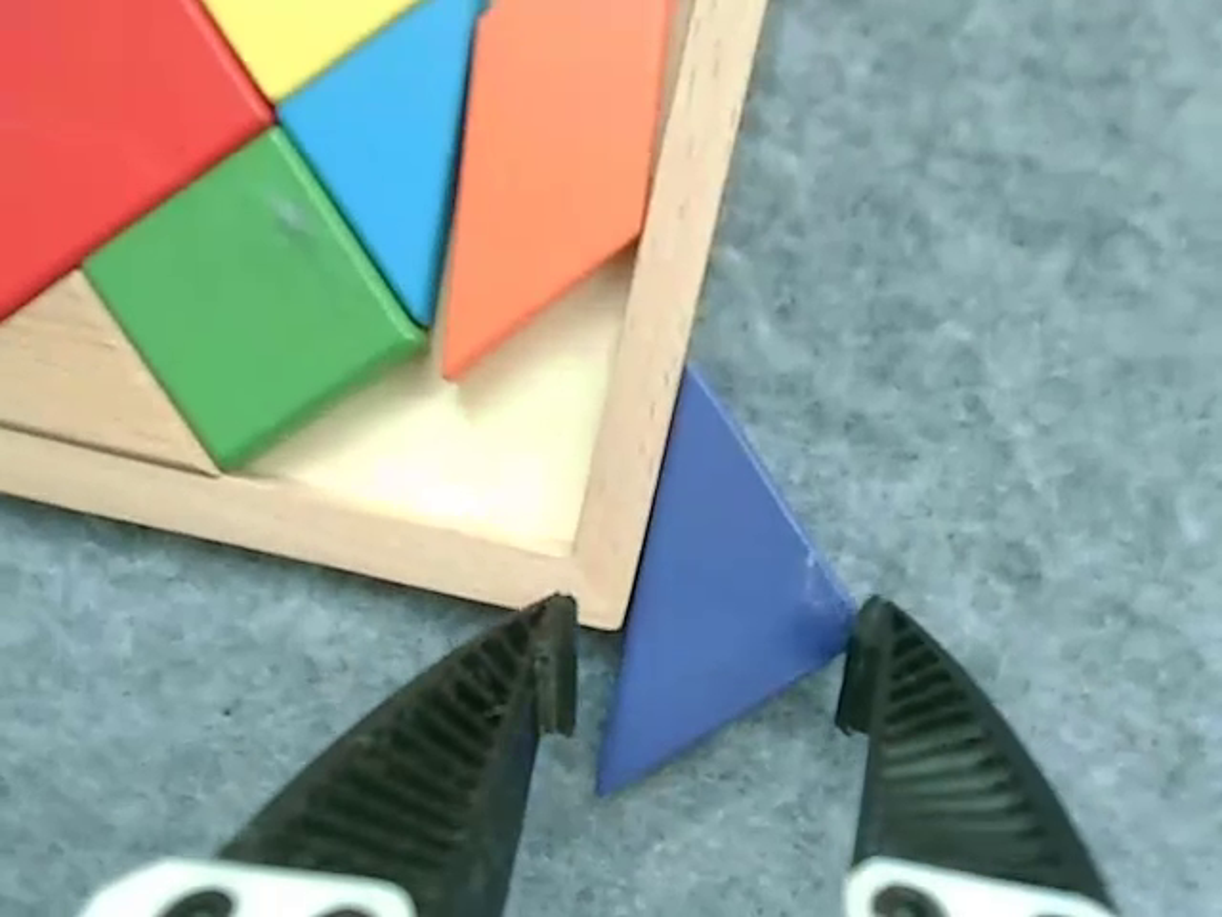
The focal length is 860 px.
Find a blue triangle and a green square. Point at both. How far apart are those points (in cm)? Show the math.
Blue triangle: pixel (375, 123), depth ≈ 11.8 cm
Green square: pixel (243, 287), depth ≈ 12.1 cm
Offset across the image ≈ 2.9 cm
Depth offset = 12.1 − 11.8 = 0.3 cm
Total distance = √(offset across the image² + depth offset²) = √(2.9² + 0.3²) = 2.9 cm
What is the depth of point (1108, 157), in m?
0.123
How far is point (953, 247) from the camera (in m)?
0.125
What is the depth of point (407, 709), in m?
0.096
